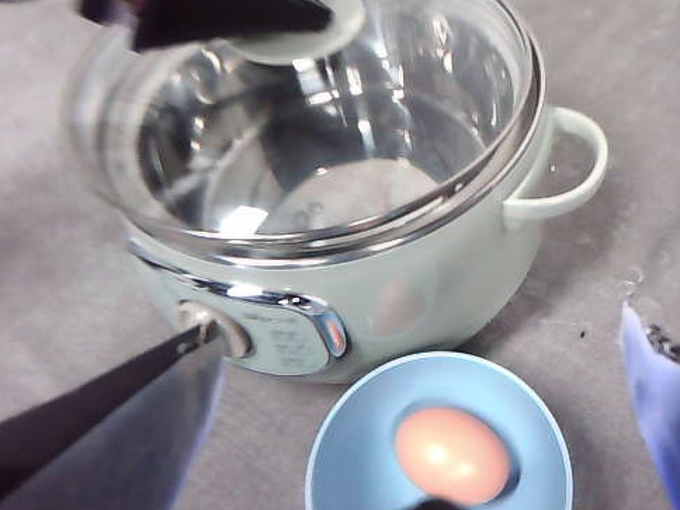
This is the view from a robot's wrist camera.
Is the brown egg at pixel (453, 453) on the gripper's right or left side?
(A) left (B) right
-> (B) right
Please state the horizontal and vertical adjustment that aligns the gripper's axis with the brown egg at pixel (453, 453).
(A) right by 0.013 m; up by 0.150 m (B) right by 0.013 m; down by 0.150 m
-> (B) right by 0.013 m; down by 0.150 m
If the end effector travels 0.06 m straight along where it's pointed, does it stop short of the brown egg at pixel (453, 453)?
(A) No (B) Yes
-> (B) Yes
